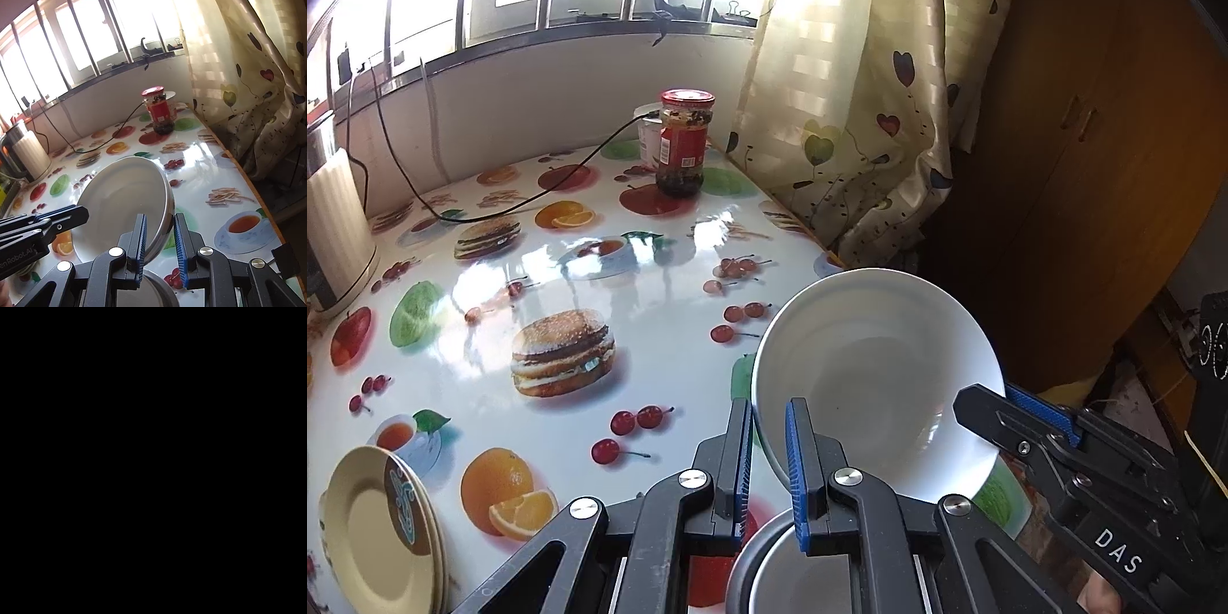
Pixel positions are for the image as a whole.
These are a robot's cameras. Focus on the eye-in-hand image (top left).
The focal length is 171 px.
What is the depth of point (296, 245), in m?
0.503
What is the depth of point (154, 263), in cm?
22.8
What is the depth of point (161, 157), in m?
0.418
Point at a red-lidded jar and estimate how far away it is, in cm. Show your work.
Location: (160, 110)
Edges: (149, 113), (169, 107)
Span in the image = √((169 − 149)² + (113 − 107)²) = 21 px
True span ≈ 5.9 cm
Distance = focal length × true span / span in the image = 171 × 5.9 / 21 = 48.0 cm
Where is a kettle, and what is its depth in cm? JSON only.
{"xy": [25, 152], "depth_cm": 47.7}
